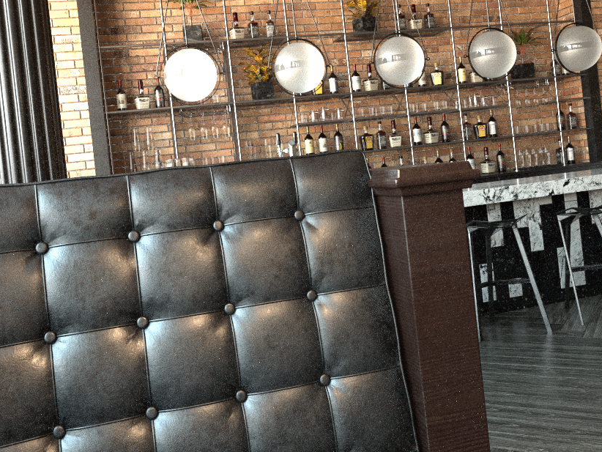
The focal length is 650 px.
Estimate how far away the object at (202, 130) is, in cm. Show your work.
Edge pixels: (201, 116), (204, 139)
True span ~ 22.0 cm
Span in the image = sqrt((204 - 201)**2 + (139 - 116)**2) = 23 px
Depth = focal length * true span / span in the image = 650 * 22.0 / 23 = 621.7 cm
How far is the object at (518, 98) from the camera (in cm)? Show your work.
Edge pixels: (517, 87), (517, 108)
True span ~ 22.2 cm
Span in the image = 108 - 87 = 21 px
Depth = focal length * true span / span in the image = 650 * 22.2 / 21 = 687.1 cm
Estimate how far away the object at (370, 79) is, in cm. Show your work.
Edge pixels: (368, 63), (372, 91)
True span ~ 27.5 cm
Span in the image = sqrt((372 - 368)**2 + (91 - 63)**2) = 28 px
Depth = focal length * true span / span in the image = 650 * 27.5 / 28 = 638.4 cm
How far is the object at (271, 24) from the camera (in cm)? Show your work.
Edge pixels: (269, 10), (270, 38)
True span ~ 26.6 cm
Span in the image = sqrt((270 - 269)**2 + (38 - 10)**2) = 28 px
Depth = focal length * true span / span in the image = 650 * 26.6 / 28 = 617.5 cm
